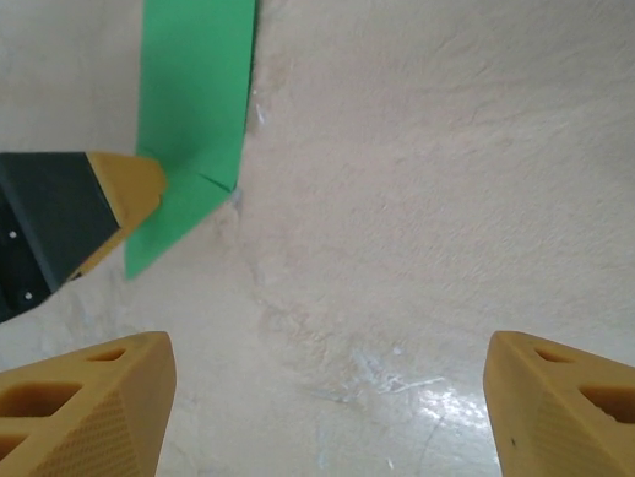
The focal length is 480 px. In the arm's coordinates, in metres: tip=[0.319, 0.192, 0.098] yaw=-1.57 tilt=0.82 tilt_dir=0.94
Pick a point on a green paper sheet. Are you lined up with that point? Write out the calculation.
Green paper sheet: pixel (197, 36)
Where the gripper would land if it went straight down: (502, 278)
Gap right in the picture ≈ -0.159 m
Gap up in the picture ≈ 0.106 m
Picture right, in the arm's axes = (cos(yaw), sin(yaw)) = (cos(-1.57), sin(-1.57)) = (0.001, -1.000)
Picture up, in the arm's axes = (-sin(yaw), cos(yaw)) = (1.000, 0.001)
Move = gap right × picture right + gap up × picture up = -0.159 × (0.001, -1.000) + 0.106 × (1.000, 0.001) = (0.106, 0.159) m
Target = tip + move = (0.319, 0.192) + (0.106, 0.159) = (0.425, 0.351) m
Length of the move = √(0.106² + 0.159²) = 0.191 m
Lined up (within 0.02 m)? 0.191 ≥ 0.02, so no
